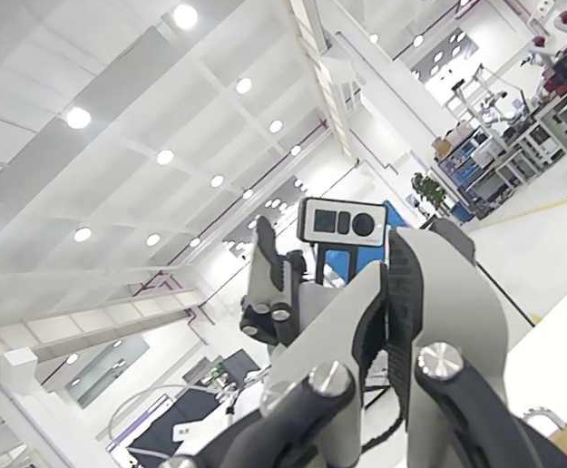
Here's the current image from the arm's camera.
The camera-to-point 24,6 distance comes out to three hundred three centimetres.
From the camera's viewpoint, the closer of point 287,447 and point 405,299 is point 287,447.
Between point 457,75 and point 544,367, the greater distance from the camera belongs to point 457,75.
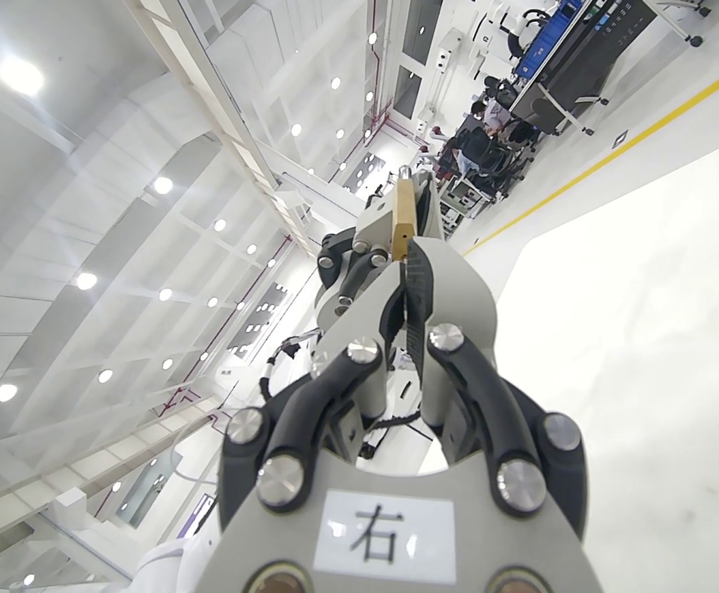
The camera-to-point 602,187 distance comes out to one hundred seventy-seven centimetres.
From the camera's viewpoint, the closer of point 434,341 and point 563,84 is point 434,341.
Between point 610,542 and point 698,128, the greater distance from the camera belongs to point 698,128.
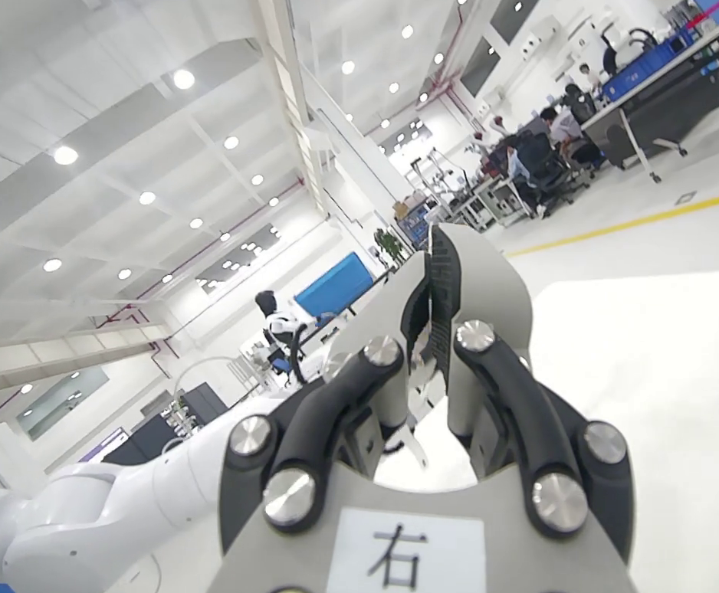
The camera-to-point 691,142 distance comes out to two hundred thirty-two centimetres.
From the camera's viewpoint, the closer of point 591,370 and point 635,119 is point 591,370.
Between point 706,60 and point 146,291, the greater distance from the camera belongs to point 146,291.
